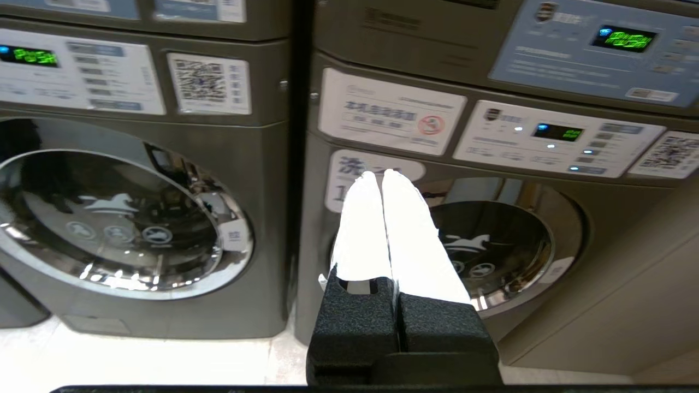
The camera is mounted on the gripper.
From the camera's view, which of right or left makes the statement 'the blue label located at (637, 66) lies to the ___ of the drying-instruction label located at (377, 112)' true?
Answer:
Right.
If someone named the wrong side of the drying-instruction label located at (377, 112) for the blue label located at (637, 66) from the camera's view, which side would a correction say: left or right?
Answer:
Right.
